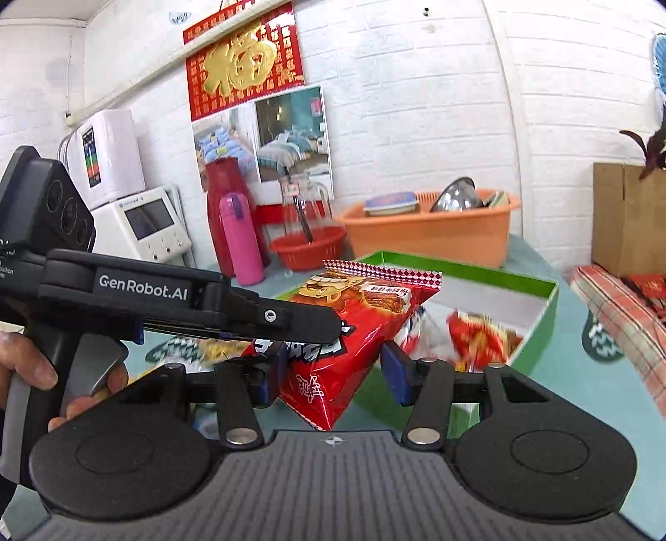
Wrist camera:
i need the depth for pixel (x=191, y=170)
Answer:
That's 82.8 centimeters.
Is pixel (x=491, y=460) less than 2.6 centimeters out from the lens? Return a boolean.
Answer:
False
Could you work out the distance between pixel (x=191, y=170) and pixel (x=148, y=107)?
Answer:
Close to 30.7 centimeters.
